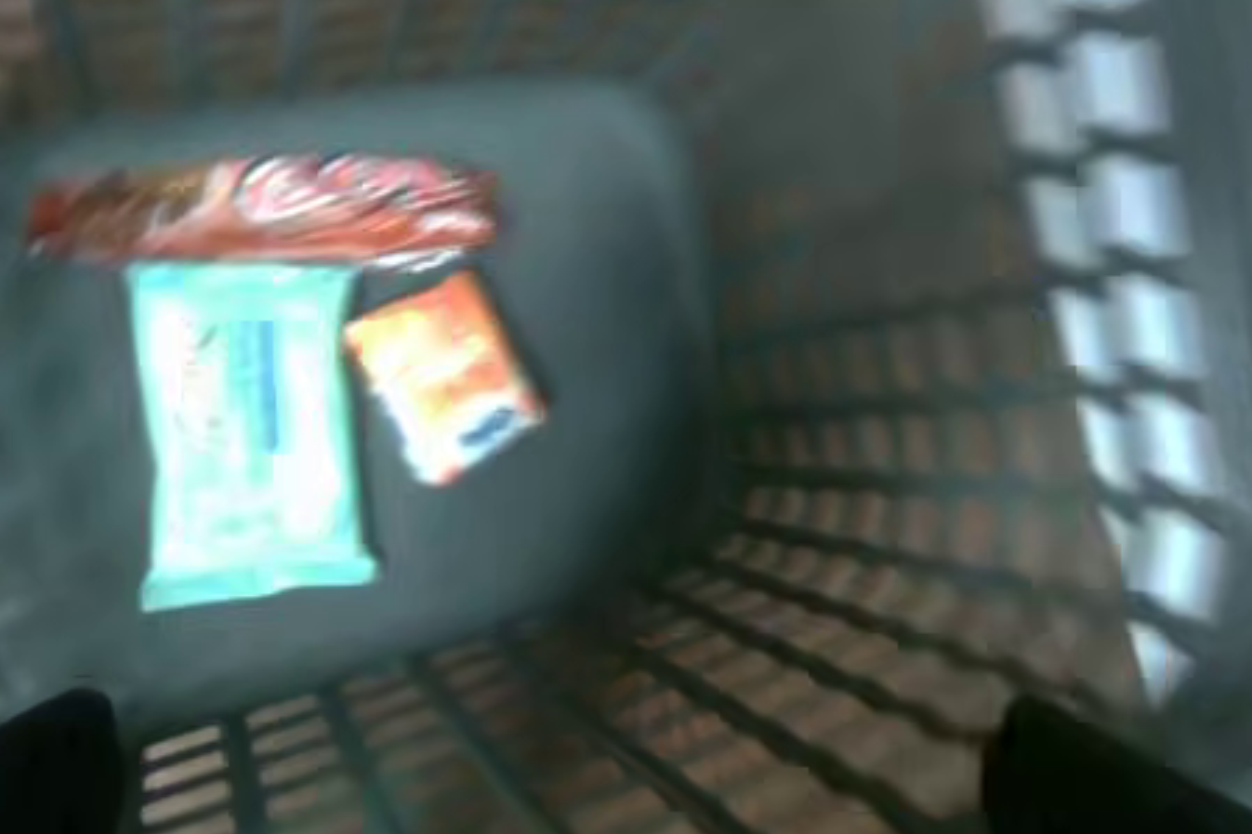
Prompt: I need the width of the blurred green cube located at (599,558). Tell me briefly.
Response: The camera can't see the blurred green cube from here.

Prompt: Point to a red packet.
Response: (266,207)

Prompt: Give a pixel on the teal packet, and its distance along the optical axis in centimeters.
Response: (243,428), 34.4 centimeters

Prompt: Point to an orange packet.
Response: (444,377)

